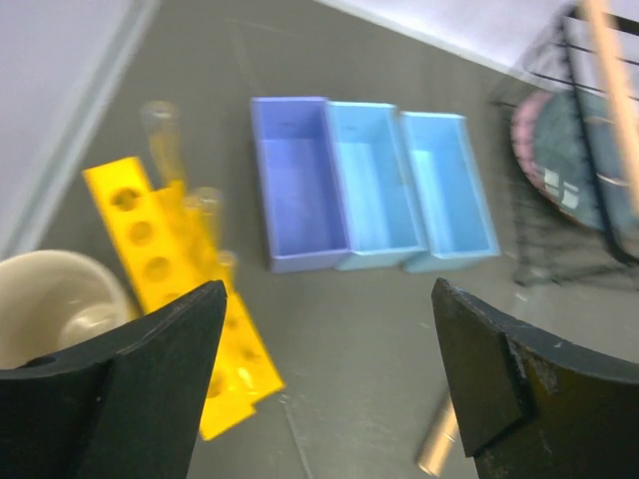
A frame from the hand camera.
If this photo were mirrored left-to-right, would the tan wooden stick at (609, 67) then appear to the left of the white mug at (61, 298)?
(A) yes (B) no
(A)
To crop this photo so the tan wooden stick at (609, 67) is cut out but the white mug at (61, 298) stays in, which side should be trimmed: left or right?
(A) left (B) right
(B)
